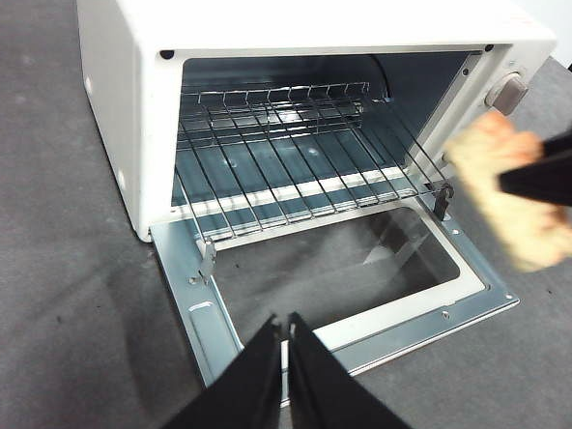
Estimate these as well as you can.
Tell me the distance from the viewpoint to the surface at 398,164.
Approx. 46.5 cm
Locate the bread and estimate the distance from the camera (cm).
515,207, 23.0 cm
